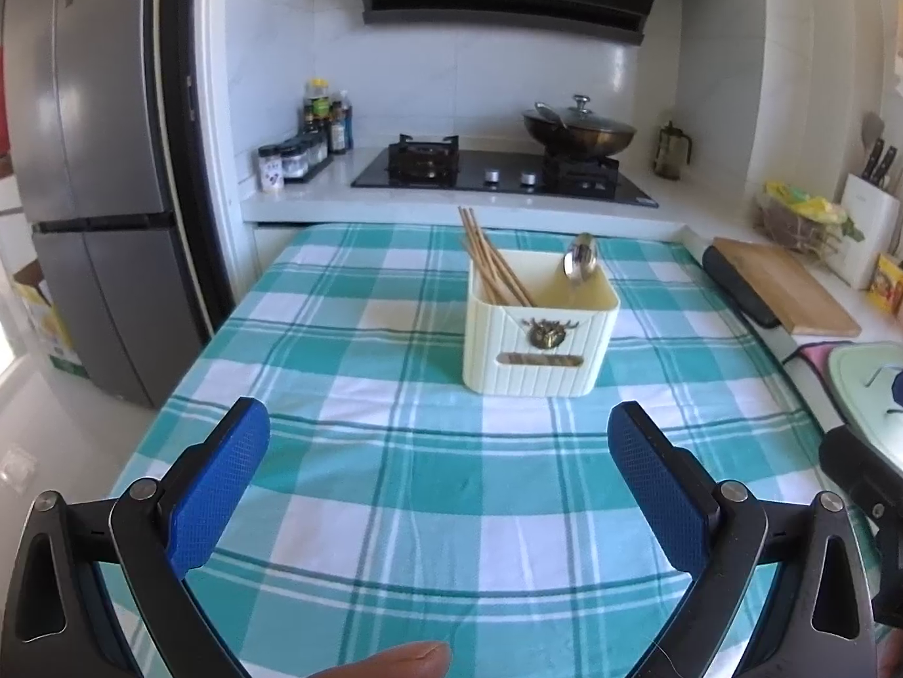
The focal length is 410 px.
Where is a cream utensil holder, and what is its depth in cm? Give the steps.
Location: (546, 349)
Opposite edges: (466, 320), (612, 329)
Size in pixels = √((612 - 466)² + (329 - 320)²) = 146 px
True size ≈ 15.3 cm
Depth = focal length · true size / size in pixels = 410 · 15.3 / 146 = 43.0 cm
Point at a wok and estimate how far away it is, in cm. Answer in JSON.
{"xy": [576, 133], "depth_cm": 88.3}
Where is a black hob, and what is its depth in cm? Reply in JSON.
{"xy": [412, 162], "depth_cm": 101.2}
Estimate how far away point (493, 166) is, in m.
1.07
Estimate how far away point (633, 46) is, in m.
1.06
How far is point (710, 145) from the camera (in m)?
0.95
